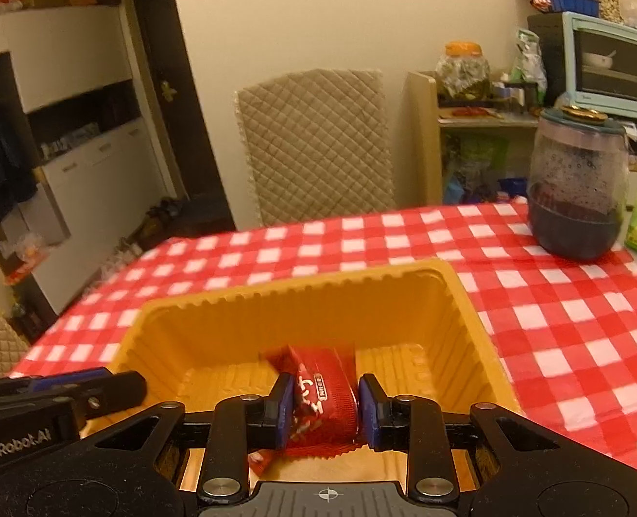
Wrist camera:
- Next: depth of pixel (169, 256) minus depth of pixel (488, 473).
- It's 47.2 centimetres deeper.
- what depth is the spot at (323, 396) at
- Estimated at 12.2 centimetres.
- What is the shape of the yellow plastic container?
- The yellow plastic container is rectangular with rounded corners.
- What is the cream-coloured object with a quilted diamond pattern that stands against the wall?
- A chair back
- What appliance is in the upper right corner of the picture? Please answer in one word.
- Oven
